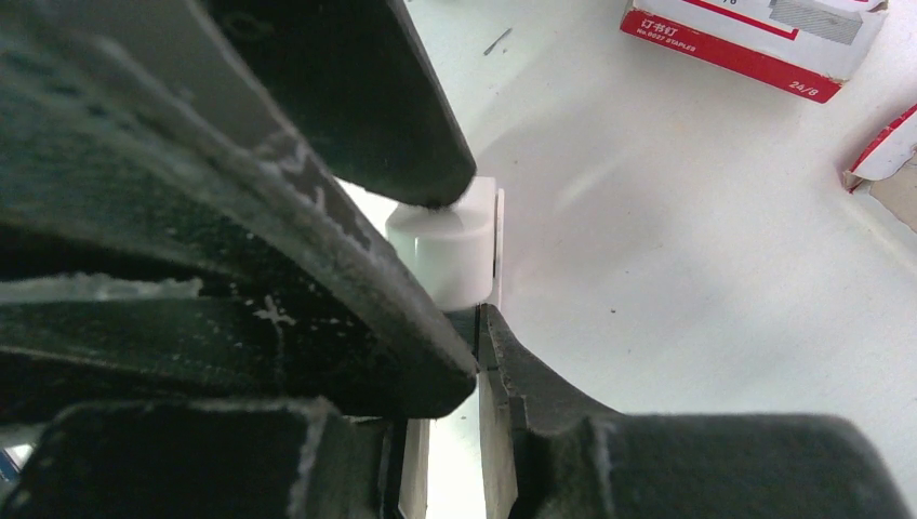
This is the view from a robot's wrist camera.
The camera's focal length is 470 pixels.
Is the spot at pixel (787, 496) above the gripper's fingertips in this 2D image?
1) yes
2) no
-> 2
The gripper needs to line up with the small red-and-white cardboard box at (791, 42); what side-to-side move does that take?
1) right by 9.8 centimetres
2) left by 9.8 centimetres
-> 1
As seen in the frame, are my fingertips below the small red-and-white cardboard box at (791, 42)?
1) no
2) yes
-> 2
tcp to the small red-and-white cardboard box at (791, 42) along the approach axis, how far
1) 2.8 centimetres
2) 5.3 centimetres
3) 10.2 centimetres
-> 2
